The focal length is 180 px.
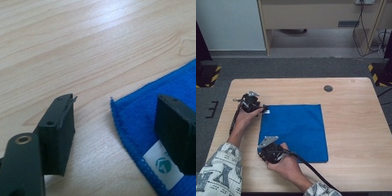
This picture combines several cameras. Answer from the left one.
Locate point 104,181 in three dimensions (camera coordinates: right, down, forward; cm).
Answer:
(0.3, 4.6, 9.6)

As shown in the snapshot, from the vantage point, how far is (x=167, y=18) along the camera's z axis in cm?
16.3

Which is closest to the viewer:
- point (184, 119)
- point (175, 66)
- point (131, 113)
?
point (184, 119)

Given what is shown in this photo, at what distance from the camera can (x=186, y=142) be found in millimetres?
69

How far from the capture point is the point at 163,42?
0.148 metres

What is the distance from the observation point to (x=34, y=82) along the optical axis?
0.123 metres

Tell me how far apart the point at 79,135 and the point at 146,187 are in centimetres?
4.7

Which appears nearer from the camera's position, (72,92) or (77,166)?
(77,166)

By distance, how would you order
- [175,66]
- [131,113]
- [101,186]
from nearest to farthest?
[101,186] < [131,113] < [175,66]

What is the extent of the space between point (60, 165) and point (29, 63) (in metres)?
0.087

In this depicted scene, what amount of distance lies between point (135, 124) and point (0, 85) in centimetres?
9.5

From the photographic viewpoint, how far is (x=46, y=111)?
0.077 meters

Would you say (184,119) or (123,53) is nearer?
(184,119)

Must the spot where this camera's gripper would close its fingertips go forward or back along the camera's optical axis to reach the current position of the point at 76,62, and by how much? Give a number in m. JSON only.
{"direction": "forward", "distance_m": 0.020}

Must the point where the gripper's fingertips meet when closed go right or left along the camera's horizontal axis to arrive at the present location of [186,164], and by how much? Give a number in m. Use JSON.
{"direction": "right", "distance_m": 0.027}

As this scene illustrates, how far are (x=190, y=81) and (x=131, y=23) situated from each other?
0.234 feet

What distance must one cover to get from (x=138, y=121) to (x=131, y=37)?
0.075 meters

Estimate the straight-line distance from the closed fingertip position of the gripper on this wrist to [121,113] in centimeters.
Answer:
0.7

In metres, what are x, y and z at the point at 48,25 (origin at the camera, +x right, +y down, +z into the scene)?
(-0.042, -0.061, 0.150)

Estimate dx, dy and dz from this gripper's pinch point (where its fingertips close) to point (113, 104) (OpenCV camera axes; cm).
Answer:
(0.2, -0.3, 0.3)

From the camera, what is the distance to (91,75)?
12.8 cm

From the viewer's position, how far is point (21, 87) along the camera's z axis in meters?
0.121

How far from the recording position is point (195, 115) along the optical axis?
73 mm

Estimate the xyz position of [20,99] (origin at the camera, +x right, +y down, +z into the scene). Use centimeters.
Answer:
(-5.1, 0.1, 11.6)

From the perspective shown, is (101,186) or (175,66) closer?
(101,186)

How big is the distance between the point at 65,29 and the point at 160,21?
8.5 centimetres

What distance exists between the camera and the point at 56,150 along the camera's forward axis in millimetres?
68
